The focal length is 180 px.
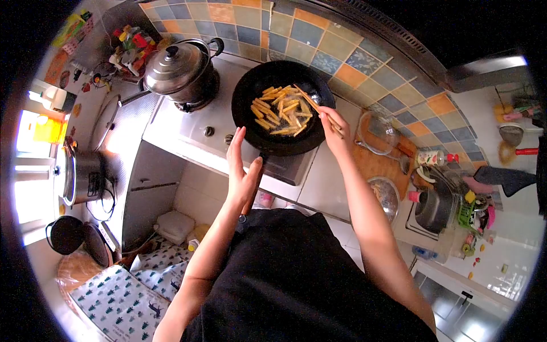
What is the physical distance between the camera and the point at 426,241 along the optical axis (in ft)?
5.681

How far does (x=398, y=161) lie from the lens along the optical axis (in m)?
0.691

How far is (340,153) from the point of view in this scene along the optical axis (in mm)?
402

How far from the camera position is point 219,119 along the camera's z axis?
0.632 m

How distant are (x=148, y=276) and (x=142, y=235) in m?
0.257

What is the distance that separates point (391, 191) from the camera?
2.092ft

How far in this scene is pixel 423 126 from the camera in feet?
1.884

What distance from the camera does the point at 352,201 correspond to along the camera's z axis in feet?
1.280

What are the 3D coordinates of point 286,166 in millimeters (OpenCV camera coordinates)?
(16, -36, 690)

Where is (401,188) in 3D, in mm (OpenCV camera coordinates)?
(604, 66, 740)

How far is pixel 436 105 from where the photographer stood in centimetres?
40.0

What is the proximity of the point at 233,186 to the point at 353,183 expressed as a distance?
269mm

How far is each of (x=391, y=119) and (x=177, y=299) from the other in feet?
3.079

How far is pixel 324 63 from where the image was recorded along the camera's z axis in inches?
19.86

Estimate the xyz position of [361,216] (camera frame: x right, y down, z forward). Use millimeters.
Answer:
(181, 94, 367)

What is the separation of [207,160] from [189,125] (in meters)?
0.169
